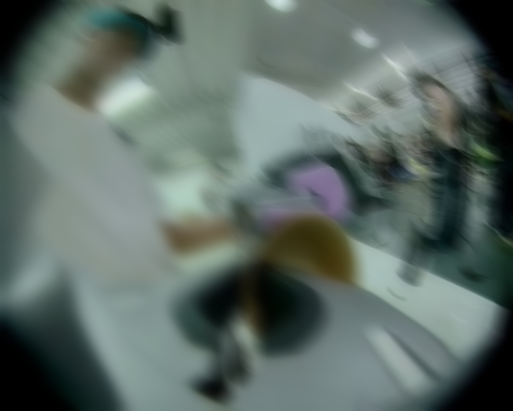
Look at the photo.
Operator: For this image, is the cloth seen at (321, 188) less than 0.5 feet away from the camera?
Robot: Yes.
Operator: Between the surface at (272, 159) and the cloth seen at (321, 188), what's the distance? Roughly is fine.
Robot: 9 feet.
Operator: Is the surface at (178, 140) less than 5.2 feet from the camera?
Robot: No.
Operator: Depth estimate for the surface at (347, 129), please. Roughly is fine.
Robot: 10 feet.
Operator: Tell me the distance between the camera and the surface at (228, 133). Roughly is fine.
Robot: 11 feet.
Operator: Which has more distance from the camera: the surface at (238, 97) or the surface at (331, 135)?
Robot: The surface at (331, 135).
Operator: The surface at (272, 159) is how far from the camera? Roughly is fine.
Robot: 9 feet.
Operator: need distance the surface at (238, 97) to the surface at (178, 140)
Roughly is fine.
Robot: 9 feet.
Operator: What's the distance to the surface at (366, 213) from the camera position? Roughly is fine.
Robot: 5 feet.
